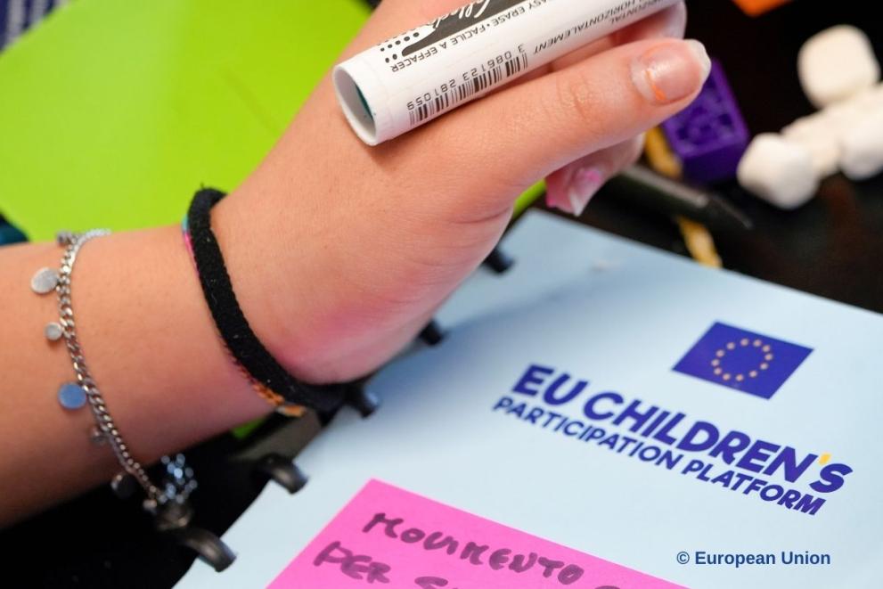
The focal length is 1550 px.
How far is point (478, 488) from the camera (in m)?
0.307
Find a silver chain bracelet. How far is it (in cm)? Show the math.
Position in the image: (94, 397)
Opposite edges: (57, 237), (169, 526)
Apparent size = sqrt((169 - 57)^2 + (526 - 237)^2) = 310 px
True size: about 6.6 cm
Distance from the camera = focal length * true size / apparent size = 1550 * 6.6 / 310 = 33.0 cm
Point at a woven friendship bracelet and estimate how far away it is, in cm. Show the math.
Position in the image: (239, 322)
Opposite edges: (187, 213), (322, 411)
Apparent size = sqrt((322 - 187)^2 + (411 - 213)^2) = 240 px
True size: about 5.0 cm
Distance from the camera = focal length * true size / apparent size = 1550 * 5.0 / 240 = 32.3 cm
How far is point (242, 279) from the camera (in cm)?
32.0
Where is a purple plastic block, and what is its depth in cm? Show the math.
Position in the image: (709, 132)
Opposite edges: (703, 182), (718, 61)
Apparent size = sqrt((718 - 703)^2 + (182 - 61)^2) = 122 px
True size: about 2.9 cm
Distance from the camera = focal length * true size / apparent size = 1550 * 2.9 / 122 = 36.8 cm
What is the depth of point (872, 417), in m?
0.298
